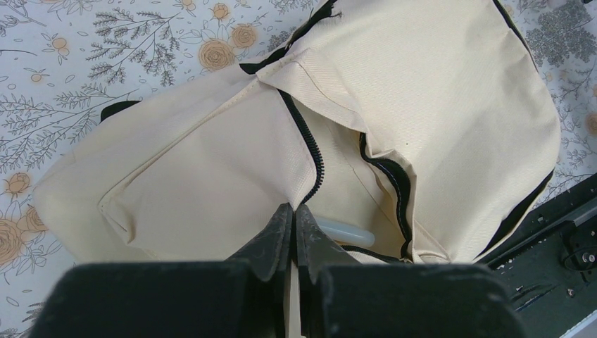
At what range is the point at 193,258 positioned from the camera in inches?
8.17

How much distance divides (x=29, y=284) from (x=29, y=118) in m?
0.160

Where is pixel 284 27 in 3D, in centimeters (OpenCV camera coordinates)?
(-1.8, -17.5, 36.5)

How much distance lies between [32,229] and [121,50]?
0.655 ft

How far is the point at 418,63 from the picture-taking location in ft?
0.810

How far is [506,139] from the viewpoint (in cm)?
26.8

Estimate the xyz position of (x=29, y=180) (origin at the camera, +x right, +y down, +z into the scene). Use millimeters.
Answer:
(-262, 8, 290)

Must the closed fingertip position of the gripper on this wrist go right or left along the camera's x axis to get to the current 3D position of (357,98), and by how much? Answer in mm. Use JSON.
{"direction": "right", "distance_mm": 46}

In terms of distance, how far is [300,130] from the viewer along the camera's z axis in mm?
160

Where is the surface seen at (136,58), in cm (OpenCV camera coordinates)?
(-17.6, -12.3, 32.4)

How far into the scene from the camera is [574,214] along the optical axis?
435 mm

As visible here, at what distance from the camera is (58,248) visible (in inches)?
11.35

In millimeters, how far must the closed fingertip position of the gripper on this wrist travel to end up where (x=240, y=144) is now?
58

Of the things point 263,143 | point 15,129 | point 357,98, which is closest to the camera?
point 263,143

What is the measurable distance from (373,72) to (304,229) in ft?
0.542

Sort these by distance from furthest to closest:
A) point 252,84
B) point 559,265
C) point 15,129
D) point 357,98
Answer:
point 559,265
point 15,129
point 357,98
point 252,84

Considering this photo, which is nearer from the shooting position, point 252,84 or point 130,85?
point 252,84

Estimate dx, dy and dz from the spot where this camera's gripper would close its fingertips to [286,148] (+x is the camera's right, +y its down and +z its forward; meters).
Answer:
(-0.005, -0.031, 0.008)

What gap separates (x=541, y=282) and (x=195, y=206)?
0.459 metres

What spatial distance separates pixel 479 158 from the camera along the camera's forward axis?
0.872 feet

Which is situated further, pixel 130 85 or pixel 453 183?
pixel 130 85

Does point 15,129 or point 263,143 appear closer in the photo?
point 263,143

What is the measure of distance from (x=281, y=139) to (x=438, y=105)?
0.171m

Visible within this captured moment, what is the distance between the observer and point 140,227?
0.694 ft

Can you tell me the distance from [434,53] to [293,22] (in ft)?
0.613

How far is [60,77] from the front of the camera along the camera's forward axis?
1.004 feet

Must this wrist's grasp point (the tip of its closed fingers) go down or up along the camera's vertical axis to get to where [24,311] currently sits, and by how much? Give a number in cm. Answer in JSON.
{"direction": "down", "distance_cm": 11.0}
